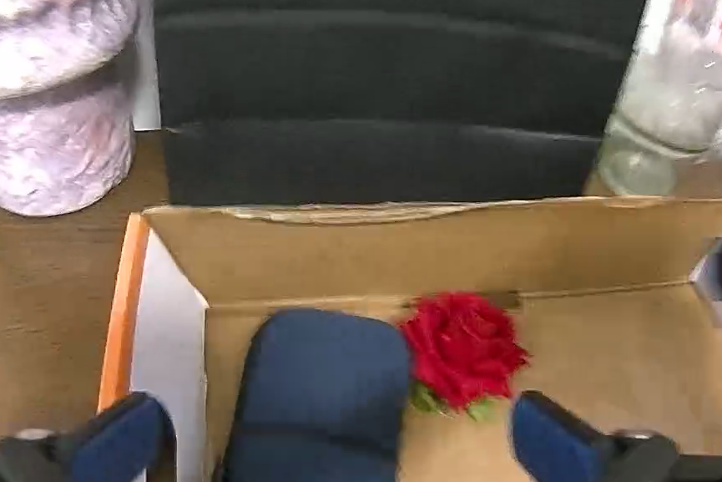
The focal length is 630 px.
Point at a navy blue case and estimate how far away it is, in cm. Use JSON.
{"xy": [320, 398], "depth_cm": 24.7}
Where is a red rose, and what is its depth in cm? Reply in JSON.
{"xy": [463, 359], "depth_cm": 27.1}
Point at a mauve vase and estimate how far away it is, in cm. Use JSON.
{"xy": [24, 4], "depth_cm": 25.2}
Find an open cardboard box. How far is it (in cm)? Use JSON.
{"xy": [425, 230], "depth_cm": 28.4}
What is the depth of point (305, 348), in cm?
26.6
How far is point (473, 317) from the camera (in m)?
0.28
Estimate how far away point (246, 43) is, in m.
0.29
